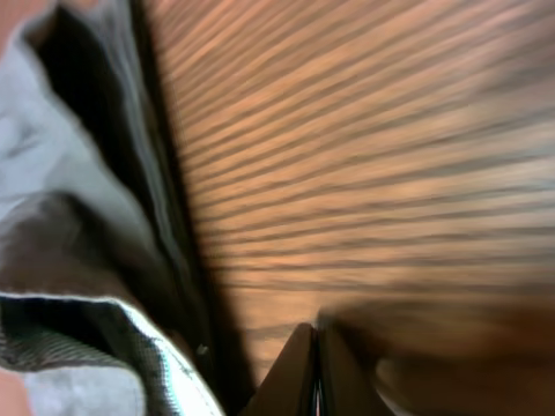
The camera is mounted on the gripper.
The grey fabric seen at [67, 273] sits 9.0 cm from the gripper's fingertips.
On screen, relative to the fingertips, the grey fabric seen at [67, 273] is higher.
